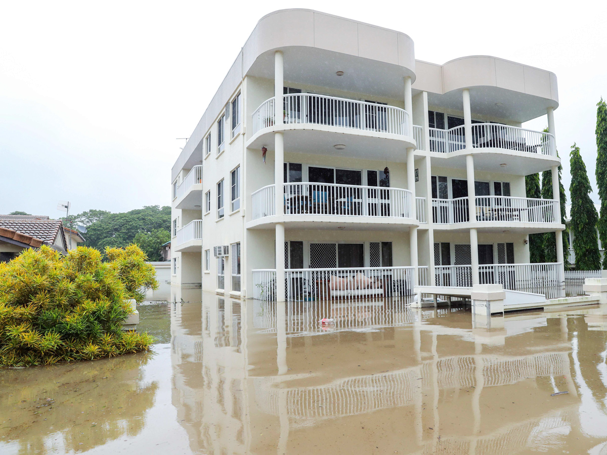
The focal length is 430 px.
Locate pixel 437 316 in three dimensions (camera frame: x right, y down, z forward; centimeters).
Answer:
(318, 212, 1016)

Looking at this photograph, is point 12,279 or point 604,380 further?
point 12,279

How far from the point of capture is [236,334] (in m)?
7.99

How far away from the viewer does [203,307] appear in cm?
1370

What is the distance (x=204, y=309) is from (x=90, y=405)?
9235mm

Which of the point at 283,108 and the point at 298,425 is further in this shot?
the point at 283,108

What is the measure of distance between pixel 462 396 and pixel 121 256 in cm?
920

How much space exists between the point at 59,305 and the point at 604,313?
11597mm

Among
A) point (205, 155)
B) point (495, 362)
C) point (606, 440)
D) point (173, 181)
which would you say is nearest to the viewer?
point (606, 440)

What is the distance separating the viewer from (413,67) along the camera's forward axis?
16.5 meters

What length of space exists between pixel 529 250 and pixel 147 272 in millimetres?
22186

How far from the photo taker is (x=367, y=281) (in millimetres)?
15109

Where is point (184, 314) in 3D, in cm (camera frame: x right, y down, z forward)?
(-334, 243, 1202)

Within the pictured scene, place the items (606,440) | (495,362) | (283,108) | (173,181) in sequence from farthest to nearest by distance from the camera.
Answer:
(173,181), (283,108), (495,362), (606,440)

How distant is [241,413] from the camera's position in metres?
3.72

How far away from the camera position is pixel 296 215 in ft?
46.0

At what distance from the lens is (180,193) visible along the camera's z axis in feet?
94.4

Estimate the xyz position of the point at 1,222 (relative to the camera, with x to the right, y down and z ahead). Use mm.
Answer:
(-9768, -172, 13859)

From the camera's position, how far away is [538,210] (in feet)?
65.7

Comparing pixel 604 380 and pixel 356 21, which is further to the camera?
pixel 356 21

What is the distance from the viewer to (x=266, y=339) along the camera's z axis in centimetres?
738

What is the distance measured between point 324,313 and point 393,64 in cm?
993

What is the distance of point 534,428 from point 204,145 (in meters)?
22.7
